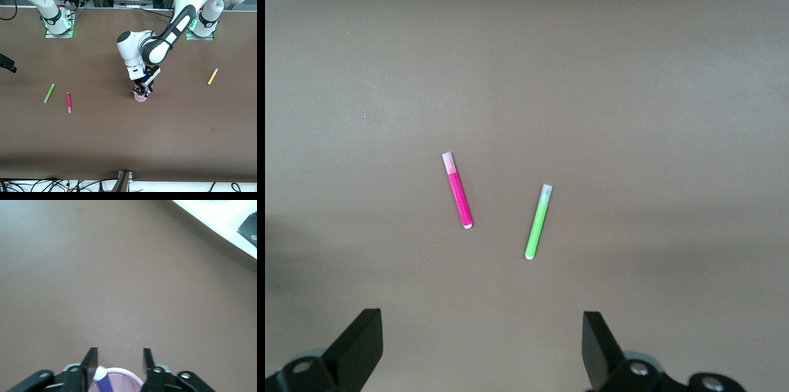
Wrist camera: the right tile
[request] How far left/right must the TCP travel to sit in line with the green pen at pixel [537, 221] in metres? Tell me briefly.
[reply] Roughly 0.063m right.
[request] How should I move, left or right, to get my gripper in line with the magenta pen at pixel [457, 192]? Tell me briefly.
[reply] From what I can see, left.
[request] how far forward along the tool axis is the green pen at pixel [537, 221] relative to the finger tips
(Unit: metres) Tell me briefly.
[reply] Close to 0.409m.
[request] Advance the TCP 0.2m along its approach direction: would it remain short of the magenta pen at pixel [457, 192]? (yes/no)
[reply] yes
